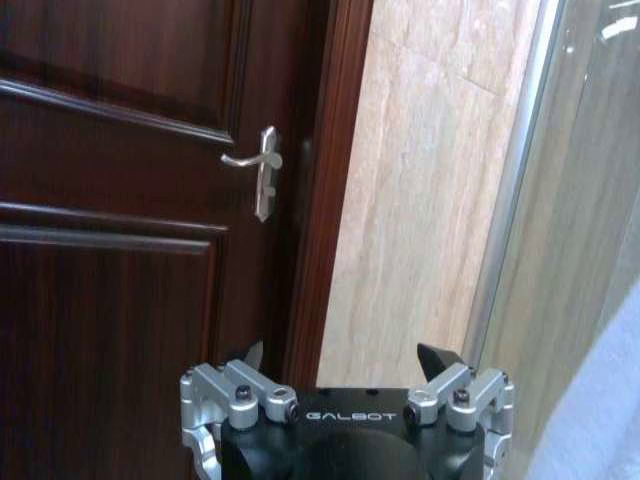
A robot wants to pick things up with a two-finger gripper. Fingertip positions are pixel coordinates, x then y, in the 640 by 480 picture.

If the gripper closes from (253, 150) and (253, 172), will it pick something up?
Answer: Yes

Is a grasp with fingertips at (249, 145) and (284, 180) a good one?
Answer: Yes

